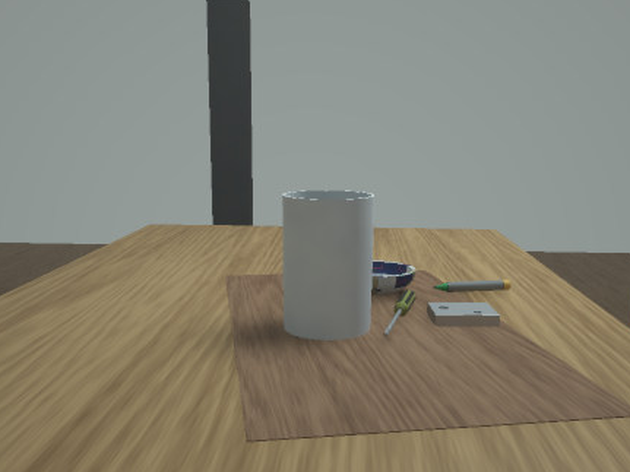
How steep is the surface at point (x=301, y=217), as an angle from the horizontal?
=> roughly 90°
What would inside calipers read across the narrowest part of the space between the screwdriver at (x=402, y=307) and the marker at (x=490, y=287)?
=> roughly 5 centimetres
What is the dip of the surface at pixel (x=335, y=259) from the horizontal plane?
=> roughly 90°
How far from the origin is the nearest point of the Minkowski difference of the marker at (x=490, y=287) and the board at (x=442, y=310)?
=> roughly 9 centimetres
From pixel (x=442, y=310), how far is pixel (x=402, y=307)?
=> roughly 4 centimetres
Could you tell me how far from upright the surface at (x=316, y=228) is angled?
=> roughly 0°
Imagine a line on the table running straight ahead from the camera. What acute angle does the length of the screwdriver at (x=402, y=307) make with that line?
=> roughly 16°
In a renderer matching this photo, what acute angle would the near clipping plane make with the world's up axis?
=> roughly 9°
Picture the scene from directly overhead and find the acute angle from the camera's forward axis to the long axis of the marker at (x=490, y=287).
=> roughly 80°
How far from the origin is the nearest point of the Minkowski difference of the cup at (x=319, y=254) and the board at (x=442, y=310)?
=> roughly 6 centimetres
